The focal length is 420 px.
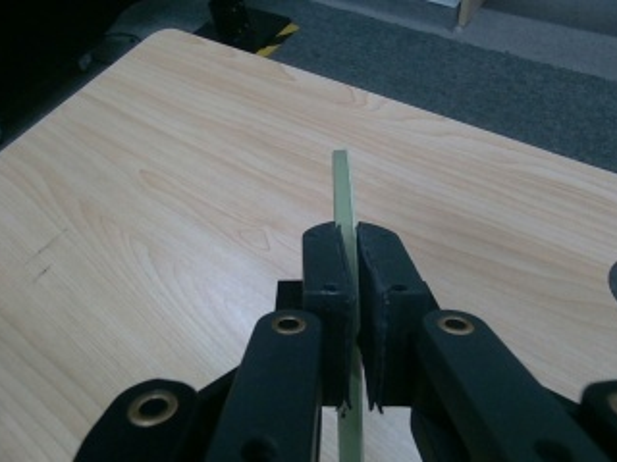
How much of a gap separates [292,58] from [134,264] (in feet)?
4.160

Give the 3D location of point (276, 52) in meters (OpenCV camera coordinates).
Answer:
(-0.111, -0.624, 1.461)

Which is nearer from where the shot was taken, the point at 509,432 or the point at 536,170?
the point at 509,432

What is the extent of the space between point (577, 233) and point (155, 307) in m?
0.304

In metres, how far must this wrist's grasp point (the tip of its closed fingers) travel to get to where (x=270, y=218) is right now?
0.225

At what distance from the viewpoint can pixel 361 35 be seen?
1444 mm

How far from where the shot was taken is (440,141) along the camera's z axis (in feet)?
1.153

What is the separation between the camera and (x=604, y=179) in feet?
1.017

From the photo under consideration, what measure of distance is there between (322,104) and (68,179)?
248 mm

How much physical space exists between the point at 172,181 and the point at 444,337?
1.114 ft

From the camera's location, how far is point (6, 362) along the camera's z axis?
297 millimetres

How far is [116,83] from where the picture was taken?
461 mm

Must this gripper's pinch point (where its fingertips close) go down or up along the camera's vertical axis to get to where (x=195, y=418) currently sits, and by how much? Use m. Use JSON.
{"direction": "down", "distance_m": 0.018}

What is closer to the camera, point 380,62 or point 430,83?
point 430,83

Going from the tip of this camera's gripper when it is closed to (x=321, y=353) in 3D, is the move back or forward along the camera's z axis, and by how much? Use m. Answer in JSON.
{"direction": "back", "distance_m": 0.046}

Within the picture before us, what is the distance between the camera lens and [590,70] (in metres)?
1.198

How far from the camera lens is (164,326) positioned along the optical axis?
0.969 ft

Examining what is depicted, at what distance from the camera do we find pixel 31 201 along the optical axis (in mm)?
381

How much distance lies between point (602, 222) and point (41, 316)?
1.357 ft

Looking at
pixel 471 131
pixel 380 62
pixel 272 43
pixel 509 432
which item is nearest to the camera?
pixel 509 432

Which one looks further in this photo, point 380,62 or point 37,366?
point 380,62

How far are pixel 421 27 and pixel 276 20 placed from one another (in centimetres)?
52.6

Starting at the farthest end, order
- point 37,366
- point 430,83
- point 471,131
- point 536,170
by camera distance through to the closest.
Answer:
1. point 430,83
2. point 471,131
3. point 536,170
4. point 37,366

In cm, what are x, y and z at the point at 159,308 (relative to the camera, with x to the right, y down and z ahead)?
(-10.8, 5.7, 30.3)

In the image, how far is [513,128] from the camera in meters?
1.124

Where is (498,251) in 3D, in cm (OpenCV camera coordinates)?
(13.2, 1.4, 29.1)

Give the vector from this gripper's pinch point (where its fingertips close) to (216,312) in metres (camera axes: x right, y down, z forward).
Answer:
(-0.074, 0.051, 0.183)
